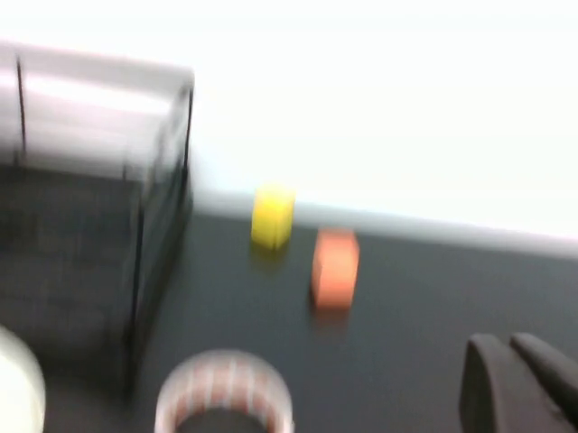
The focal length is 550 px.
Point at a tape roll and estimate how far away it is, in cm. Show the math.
Position in the image: (228, 379)
Edge pixels: (160, 391), (288, 391)
Size in the image = 288 − 160 = 128 px
Real size ≈ 10.7 cm
Depth = focal length × real size ÷ size in the image = 550 × 10.7 ÷ 128 = 46.0 cm
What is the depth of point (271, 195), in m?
0.666
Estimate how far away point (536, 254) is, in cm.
76.6
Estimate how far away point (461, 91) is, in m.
0.658
